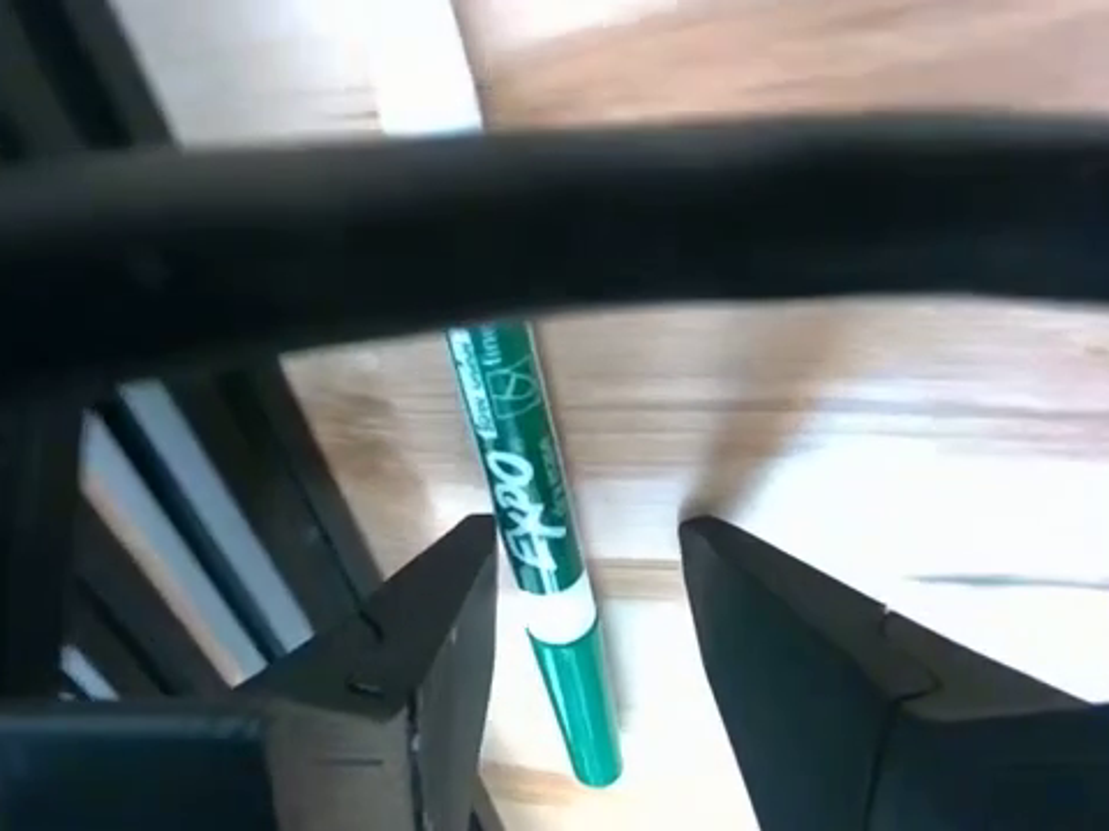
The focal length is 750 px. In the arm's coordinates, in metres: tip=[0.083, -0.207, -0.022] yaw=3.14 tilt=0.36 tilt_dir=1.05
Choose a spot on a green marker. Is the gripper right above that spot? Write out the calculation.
Green marker: pixel (534, 555)
Going straight down, the gripper lands at: (603, 553)
Offset right in the image ≈ -0.009 m
Offset up in the image ≈ 0.008 m
Image right, in the arm's axes = (cos(yaw), sin(yaw)) = (cos(3.14), sin(3.14)) = (-1.000, 0.002)
Image up, in the arm's axes = (-sin(yaw), cos(yaw)) = (-0.002, -1.000)
Move = offset right × image right + offset up × image up = -0.009 × (-1.000, 0.002) + 0.008 × (-0.002, -1.000) = (0.009, -0.008) m
New position = tip + move = (0.083, -0.207) + (0.009, -0.008) = (0.092, -0.215) m
Distance to move = √(0.009² + (-0.008)²) = 0.012 m
Lined up (within 0.02 m)? 0.012 < 0.02, so yes
